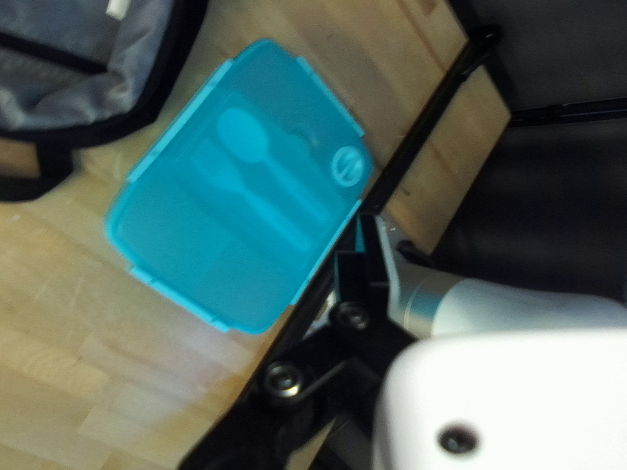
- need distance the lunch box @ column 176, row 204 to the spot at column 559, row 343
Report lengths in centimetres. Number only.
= 33.7
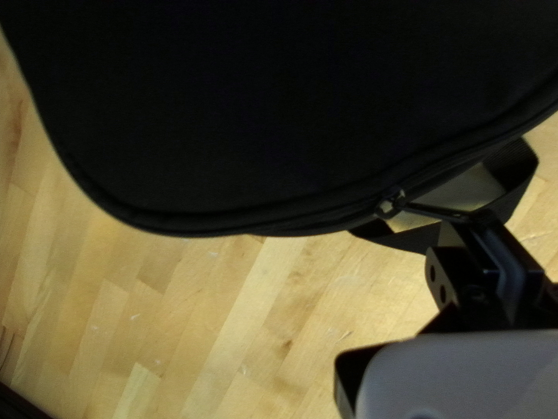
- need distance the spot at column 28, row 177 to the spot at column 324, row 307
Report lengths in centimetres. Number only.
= 27.7
